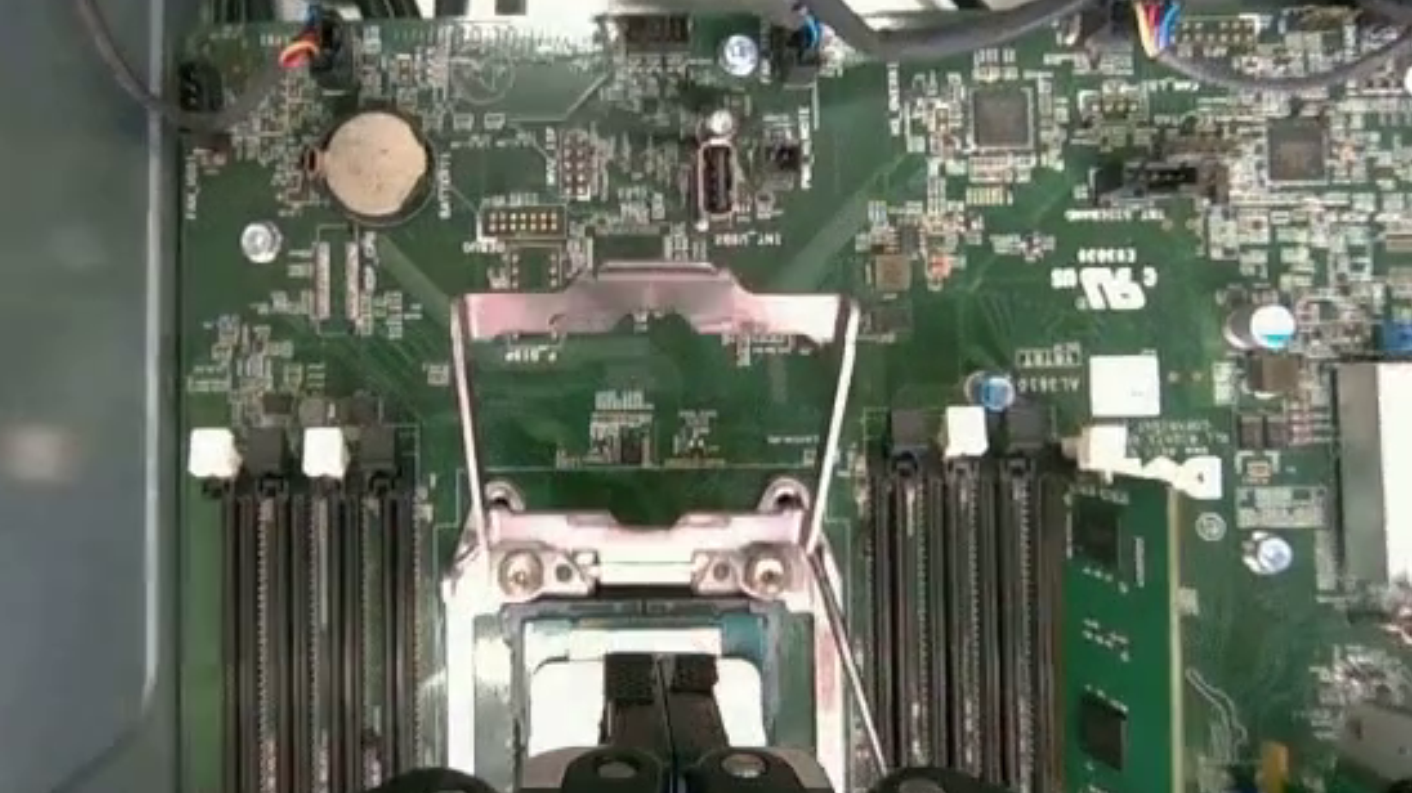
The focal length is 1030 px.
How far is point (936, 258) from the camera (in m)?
0.198
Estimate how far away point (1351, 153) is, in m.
0.199
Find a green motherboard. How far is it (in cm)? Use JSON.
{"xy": [1011, 317], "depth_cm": 19.8}
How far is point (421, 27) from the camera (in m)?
0.203
